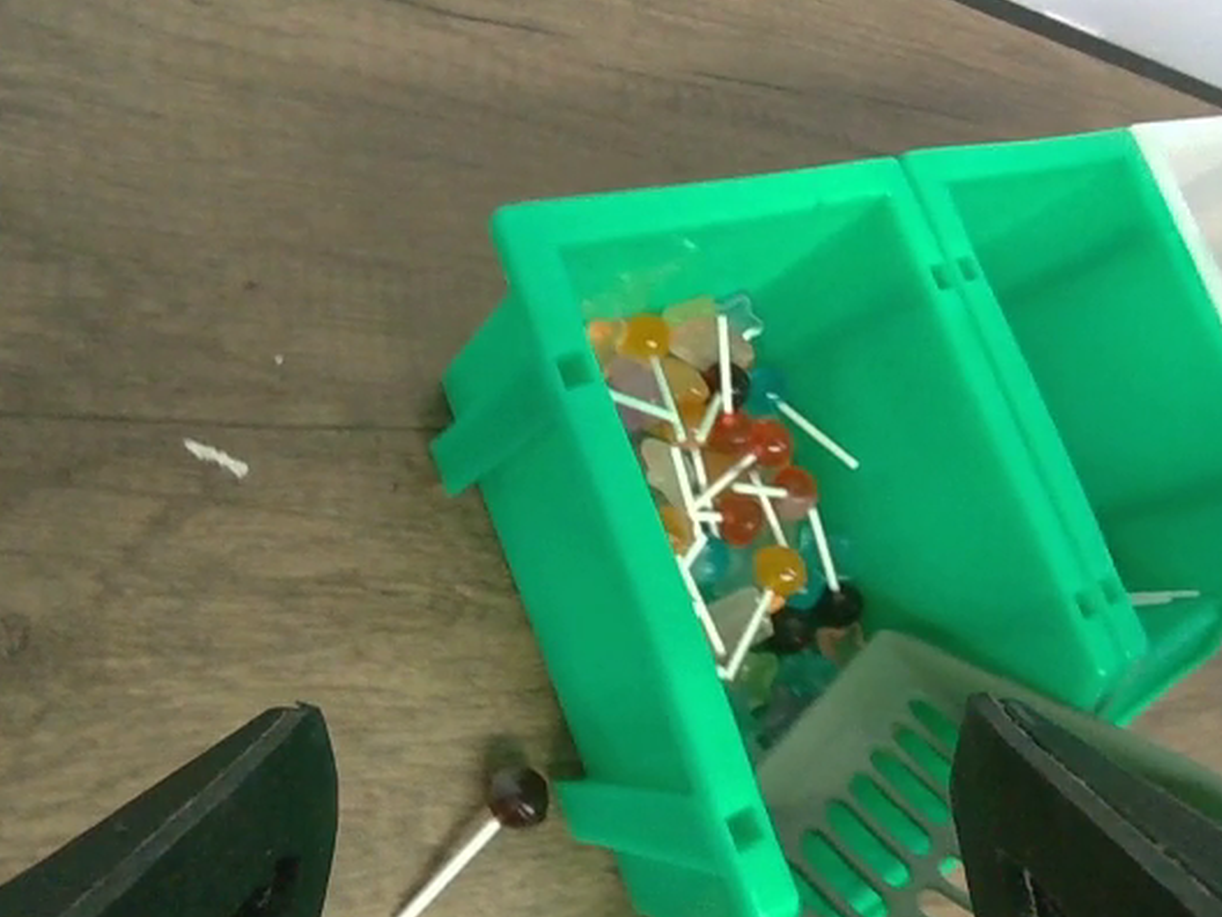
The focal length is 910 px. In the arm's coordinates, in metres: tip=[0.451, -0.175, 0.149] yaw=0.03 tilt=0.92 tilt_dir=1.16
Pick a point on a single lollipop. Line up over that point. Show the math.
Single lollipop: at (512, 797)
Where the gripper would land: (356, 769)
Offset right in the picture ≈ 0.034 m
Offset up in the picture ≈ -0.006 m
Picture right, in the arm's axes = (cos(yaw), sin(yaw)) = (cos(0.03), sin(0.03)) = (1.000, 0.030)
Picture up, in the arm's axes = (-sin(yaw), cos(yaw)) = (-0.030, 1.000)
Move = offset right × picture right + offset up × picture up = 0.034 × (1.000, 0.030) + (-0.006) × (-0.030, 1.000) = (0.034, -0.005) m
Goal = tip + move = (0.451, -0.175) + (0.034, -0.005) = (0.485, -0.180) m
Distance to move = √(0.034² + (-0.005)²) = 0.034 m
Lined up already (within 0.02 m)? 0.034 ≥ 0.02, so no
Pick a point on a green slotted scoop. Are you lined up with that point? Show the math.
Green slotted scoop: at (910, 839)
Where the gripper would land: (356, 769)
Offset right in the picture ≈ 0.108 m
Offset up in the picture ≈ -0.015 m
Picture right, in the arm's axes = (cos(yaw), sin(yaw)) = (cos(0.03), sin(0.03)) = (1.000, 0.030)
Picture up, in the arm's axes = (-sin(yaw), cos(yaw)) = (-0.030, 1.000)
Move = offset right × picture right + offset up × picture up = 0.108 × (1.000, 0.030) + (-0.015) × (-0.030, 1.000) = (0.108, -0.012) m
Goal = tip + move = (0.451, -0.175) + (0.108, -0.012) = (0.559, -0.187) m
Distance to move = √(0.108² + (-0.012)²) = 0.109 m
Lined up (within 0.02 m)? 0.109 ≥ 0.02, so no
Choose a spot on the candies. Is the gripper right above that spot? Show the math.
Candies: at (713, 475)
Where the gripper would land: (356, 769)
Offset right in the picture ≈ 0.088 m
Offset up in the picture ≈ 0.079 m
Picture right, in the arm's axes = (cos(yaw), sin(yaw)) = (cos(0.03), sin(0.03)) = (1.000, 0.030)
Picture up, in the arm's axes = (-sin(yaw), cos(yaw)) = (-0.030, 1.000)
Move = offset right × picture right + offset up × picture up = 0.088 × (1.000, 0.030) + 0.079 × (-0.030, 1.000) = (0.086, 0.082) m
Goal = tip + move = (0.451, -0.175) + (0.086, 0.082) = (0.537, -0.093) m
Distance to move = √(0.086² + 0.082²) = 0.119 m
Lined up (within 0.02 m)? 0.119 ≥ 0.02, so no
